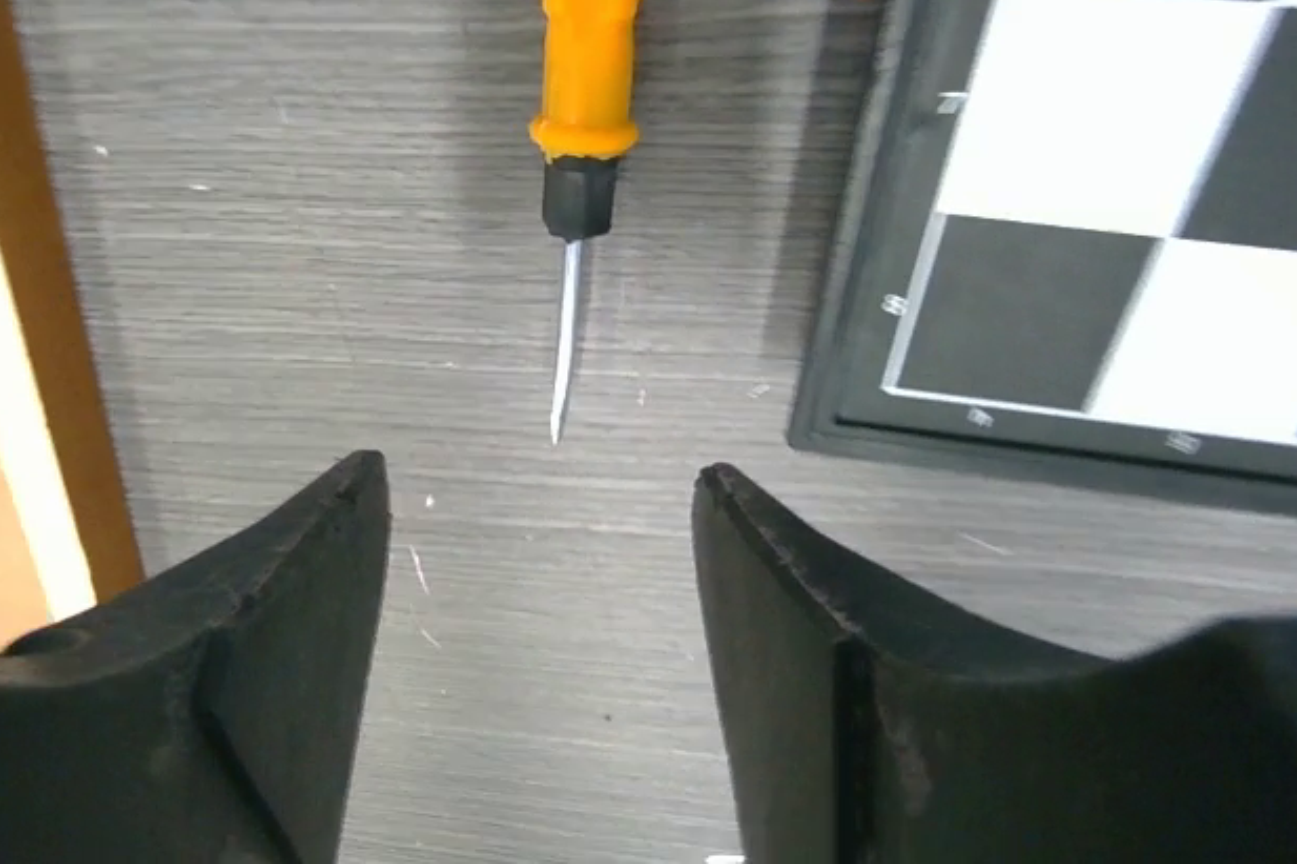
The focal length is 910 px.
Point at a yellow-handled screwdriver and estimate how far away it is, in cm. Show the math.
Pixel: (583, 129)
Edge pixels: (538, 146), (628, 150)
Apparent span = sqrt((628 - 538)^2 + (150 - 146)^2) = 90 px
Actual span ≈ 1.5 cm
Distance = focal length * actual span / apparent span = 910 * 1.5 / 90 = 15.2 cm
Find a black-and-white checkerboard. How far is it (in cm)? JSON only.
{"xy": [1182, 276], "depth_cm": 14.6}
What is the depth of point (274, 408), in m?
0.218
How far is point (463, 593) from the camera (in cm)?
24.2
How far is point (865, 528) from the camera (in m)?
0.210
